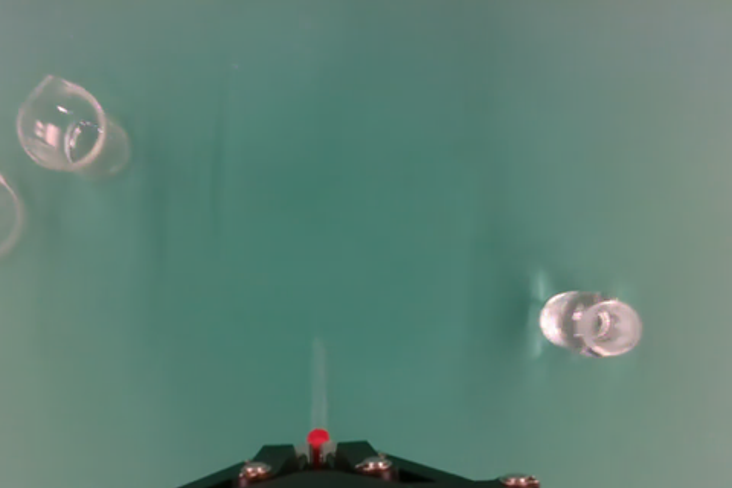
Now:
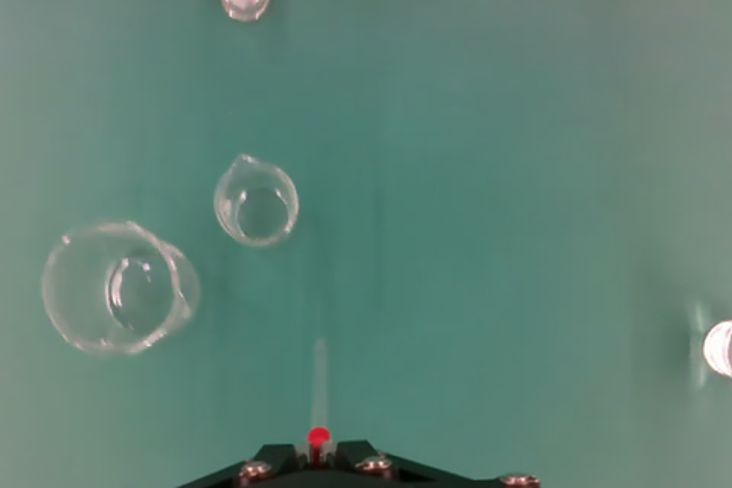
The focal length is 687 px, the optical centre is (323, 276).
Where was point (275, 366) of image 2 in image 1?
[96, 302]
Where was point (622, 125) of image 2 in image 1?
[478, 77]
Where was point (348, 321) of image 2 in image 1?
[175, 261]
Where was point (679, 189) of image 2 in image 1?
[532, 149]
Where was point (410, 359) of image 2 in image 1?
[237, 305]
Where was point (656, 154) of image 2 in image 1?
[511, 110]
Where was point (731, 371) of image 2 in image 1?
[564, 342]
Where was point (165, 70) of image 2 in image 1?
out of view
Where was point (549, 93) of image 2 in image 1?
[404, 37]
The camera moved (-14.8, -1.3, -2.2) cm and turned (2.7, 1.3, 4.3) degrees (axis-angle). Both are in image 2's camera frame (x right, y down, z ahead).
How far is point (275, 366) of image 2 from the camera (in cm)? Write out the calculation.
In image 1: (96, 302)
Lens distortion: small
Without the rotation = (96, 302) rotated by (-2.7, -1.3, -4.3) degrees = (82, 353)
Shift in x = 82 - 275 = -193 px
Pixels from centre = 82 - 323 = -241 px
Depth = (focal length * move right - pixels from centre * move ahead) / shift = (687 * (-14.8) - (-241) * (-2.2)) / (-193) = (-10167.6 - 530.2) / (-193) = -10697.8 / (-193) = 55.4 cm
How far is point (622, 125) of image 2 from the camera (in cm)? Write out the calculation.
In image 1: (478, 77)
Lens distortion: small
Without the rotation = (478, 77) rotated by (-2.7, -1.3, -4.3) degrees = (446, 102)
Shift in x = 446 - 622 = -176 px
Pixels from centre = 446 - 323 = 123 px
Depth = (focal length * move right - pixels from centre * move ahead) / shift = (687 * (-14.8) - 123 * (-2.2)) / (-176) = (-10167.6 - (-270.6)) / (-176) = -9897 / (-176) = 56.2 cm
